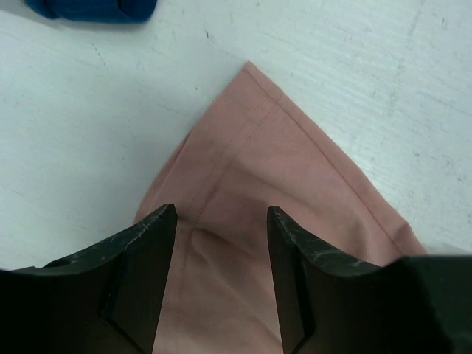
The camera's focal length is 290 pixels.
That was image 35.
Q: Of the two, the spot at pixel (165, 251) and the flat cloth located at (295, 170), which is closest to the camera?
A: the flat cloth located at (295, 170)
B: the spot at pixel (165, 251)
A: B
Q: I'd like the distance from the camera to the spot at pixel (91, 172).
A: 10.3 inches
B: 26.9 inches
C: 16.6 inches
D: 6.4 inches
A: D
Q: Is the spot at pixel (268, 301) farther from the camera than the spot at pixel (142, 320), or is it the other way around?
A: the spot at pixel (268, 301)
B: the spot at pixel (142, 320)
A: A
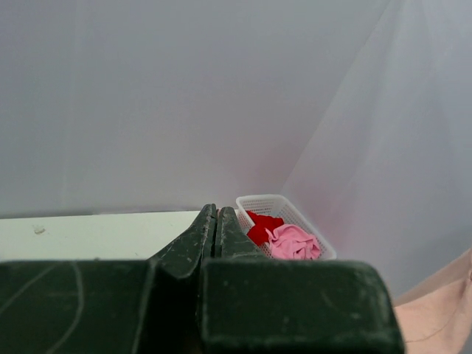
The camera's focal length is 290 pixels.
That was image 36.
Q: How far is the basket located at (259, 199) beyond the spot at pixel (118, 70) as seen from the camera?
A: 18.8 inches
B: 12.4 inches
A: A
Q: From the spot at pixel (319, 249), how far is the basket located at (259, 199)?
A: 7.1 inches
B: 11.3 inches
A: B
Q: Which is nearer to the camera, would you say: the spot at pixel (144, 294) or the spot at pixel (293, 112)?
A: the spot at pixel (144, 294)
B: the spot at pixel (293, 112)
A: A
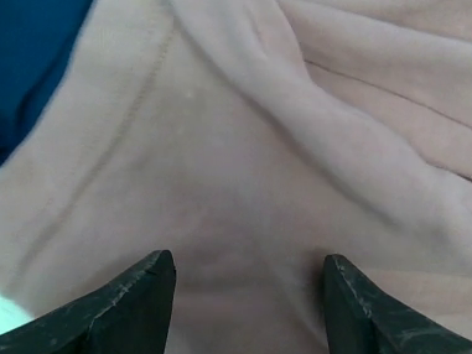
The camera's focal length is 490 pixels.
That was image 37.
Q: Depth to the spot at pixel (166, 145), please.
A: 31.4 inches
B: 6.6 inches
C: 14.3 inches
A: B
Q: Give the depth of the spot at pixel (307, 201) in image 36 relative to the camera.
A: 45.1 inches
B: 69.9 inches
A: A
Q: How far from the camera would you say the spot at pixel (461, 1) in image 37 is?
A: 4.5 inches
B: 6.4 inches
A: B
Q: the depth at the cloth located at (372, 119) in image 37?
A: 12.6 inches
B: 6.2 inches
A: B
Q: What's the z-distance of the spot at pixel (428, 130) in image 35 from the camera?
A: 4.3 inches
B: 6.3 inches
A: B
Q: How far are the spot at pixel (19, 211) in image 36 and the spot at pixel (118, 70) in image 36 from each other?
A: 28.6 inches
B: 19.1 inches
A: B
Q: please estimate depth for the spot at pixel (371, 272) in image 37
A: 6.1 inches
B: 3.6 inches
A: A
